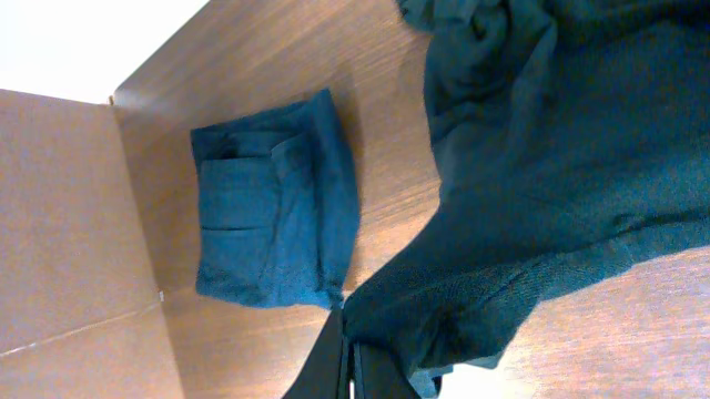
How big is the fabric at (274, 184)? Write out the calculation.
Actual size ~ 26.1 cm
Endpoints: (272, 109), (279, 304)
Size in pixels = sqrt((279 - 272)**2 + (304 - 109)**2) = 195 px
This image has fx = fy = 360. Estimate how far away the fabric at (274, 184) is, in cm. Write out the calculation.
Depth = focal length * actual size / size in pixels = 360 * 26.1 / 195 = 48.2 cm
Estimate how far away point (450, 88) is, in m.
0.363
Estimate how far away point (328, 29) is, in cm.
45.7
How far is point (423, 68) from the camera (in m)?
0.399
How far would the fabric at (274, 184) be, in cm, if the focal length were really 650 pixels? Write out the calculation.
Depth = focal length * actual size / size in pixels = 650 * 26.1 / 195 = 87.0 cm
